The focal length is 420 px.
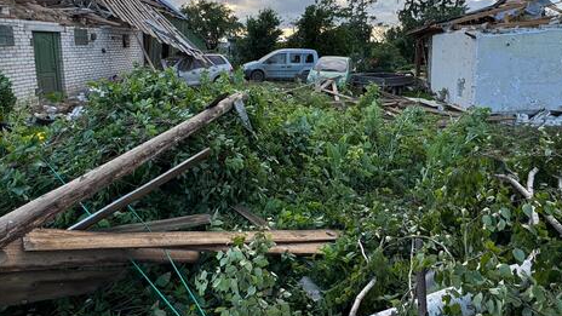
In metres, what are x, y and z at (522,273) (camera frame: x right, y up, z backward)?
(1.02, -0.48, -1.77)

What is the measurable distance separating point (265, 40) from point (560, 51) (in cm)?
1969

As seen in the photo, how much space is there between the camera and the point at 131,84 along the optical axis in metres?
4.71

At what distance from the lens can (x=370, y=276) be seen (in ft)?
8.92

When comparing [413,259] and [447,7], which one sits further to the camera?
[447,7]

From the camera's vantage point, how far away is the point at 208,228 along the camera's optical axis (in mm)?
3377

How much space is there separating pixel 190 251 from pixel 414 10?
3546cm

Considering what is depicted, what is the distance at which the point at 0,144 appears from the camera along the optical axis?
493 cm

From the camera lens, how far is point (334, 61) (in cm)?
1665

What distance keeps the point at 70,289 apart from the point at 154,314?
51 centimetres

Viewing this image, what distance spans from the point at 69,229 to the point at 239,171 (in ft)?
4.87

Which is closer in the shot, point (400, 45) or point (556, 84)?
point (556, 84)

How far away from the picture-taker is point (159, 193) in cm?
369

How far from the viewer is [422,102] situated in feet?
38.2

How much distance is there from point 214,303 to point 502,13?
39.2ft

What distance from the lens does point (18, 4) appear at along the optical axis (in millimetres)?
11569

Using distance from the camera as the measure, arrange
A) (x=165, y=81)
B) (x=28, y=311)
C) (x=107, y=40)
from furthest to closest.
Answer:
(x=107, y=40) → (x=165, y=81) → (x=28, y=311)

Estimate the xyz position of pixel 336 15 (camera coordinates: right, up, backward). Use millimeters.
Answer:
(4071, 10472, -29132)

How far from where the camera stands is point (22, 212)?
2261mm

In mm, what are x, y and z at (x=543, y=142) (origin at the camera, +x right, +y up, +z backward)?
(2151, 138, -3291)

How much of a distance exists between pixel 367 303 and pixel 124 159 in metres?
1.93

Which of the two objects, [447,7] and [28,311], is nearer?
[28,311]

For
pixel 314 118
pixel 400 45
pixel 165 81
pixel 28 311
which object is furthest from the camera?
pixel 400 45
